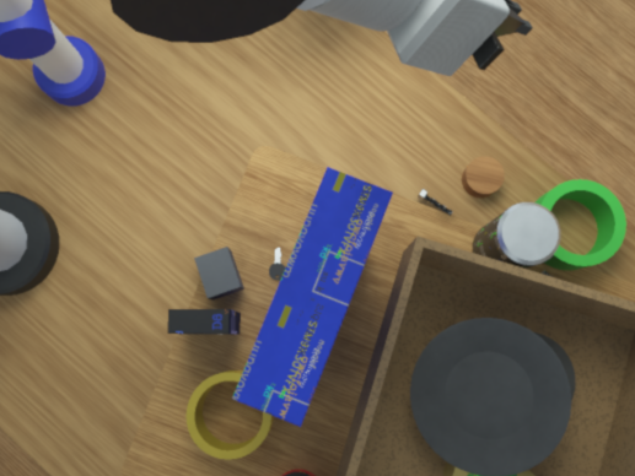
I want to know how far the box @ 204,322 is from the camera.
26.7 inches.
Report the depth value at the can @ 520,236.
Somewhere near 26.0 inches.
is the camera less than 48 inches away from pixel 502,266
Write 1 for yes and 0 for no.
1
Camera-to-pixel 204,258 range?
That's 29.4 inches.
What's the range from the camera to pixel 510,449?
About 27.1 inches from the camera.
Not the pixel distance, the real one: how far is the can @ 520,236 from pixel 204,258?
I get 13.8 inches.
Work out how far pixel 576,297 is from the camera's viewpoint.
I'd estimate 26.4 inches.
